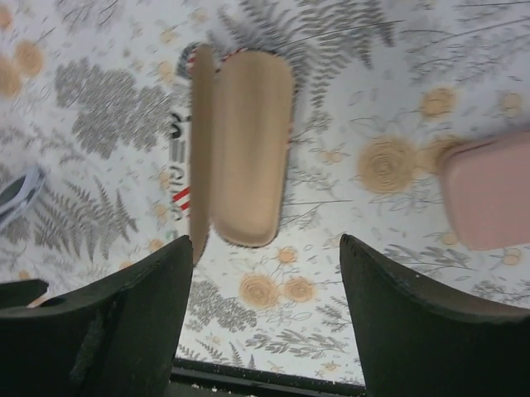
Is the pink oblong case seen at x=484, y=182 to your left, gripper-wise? No
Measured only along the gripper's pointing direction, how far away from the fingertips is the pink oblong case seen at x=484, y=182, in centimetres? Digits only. 6.2
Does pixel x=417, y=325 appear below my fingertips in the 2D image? Yes
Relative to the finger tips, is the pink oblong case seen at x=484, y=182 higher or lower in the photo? Higher
